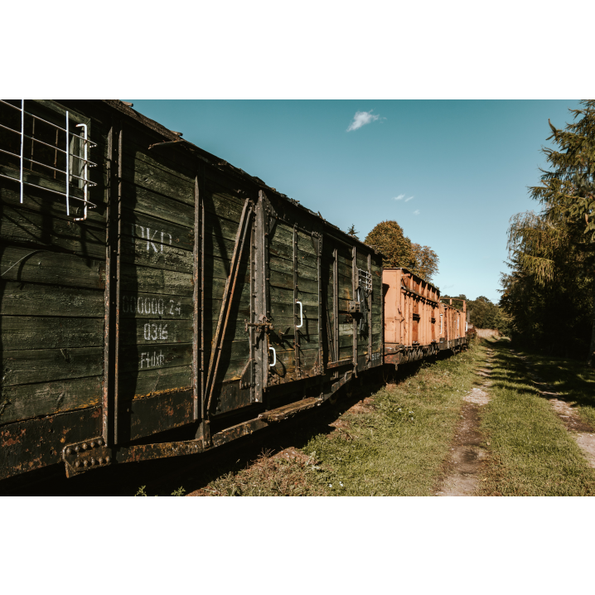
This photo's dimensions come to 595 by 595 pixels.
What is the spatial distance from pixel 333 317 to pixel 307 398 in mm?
1571

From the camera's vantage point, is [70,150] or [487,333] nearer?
[70,150]

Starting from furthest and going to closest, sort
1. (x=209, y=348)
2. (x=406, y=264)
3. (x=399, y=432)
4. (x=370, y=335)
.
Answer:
(x=406, y=264) > (x=370, y=335) > (x=399, y=432) > (x=209, y=348)

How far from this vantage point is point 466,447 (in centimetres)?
657

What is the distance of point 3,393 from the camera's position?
223 centimetres

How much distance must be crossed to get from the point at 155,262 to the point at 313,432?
4.54 metres

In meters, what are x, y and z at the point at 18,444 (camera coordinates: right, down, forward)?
(-1.75, 0.92, 2.29)

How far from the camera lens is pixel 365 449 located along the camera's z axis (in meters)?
6.09

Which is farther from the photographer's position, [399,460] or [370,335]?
[370,335]

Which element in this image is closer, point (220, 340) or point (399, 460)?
point (220, 340)

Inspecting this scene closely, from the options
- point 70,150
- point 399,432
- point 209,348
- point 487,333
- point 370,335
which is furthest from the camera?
point 487,333

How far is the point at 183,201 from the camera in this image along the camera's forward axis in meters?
3.54

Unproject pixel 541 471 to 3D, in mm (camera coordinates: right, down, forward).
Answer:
(3647, 2594, 5438)

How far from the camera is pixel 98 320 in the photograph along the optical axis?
274cm

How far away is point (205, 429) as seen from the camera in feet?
12.2

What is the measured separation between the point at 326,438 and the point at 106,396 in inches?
174

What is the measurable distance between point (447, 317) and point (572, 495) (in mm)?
14720

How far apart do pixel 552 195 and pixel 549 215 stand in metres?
2.16

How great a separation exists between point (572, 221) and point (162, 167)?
48.8ft

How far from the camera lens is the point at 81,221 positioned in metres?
2.64

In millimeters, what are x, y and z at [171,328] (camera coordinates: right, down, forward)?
(-1153, 285, 3342)

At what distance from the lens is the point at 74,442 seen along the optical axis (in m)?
2.58

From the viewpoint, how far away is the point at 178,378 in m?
3.41
